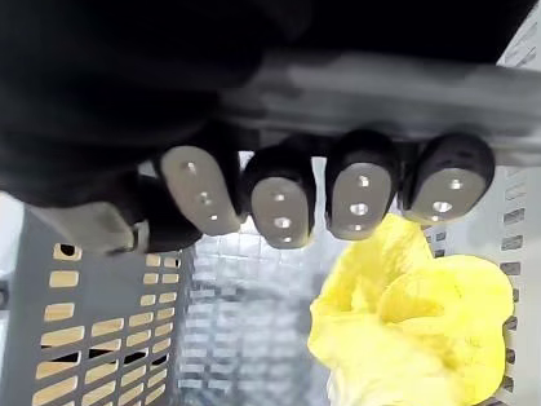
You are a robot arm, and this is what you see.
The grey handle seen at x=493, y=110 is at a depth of 2.6 inches.
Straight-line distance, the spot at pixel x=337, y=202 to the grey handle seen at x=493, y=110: 1.3 inches.
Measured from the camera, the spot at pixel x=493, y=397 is 7.0 inches away.
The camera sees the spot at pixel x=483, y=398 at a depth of 7.3 inches.
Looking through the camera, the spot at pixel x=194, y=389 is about 12.7 inches away.
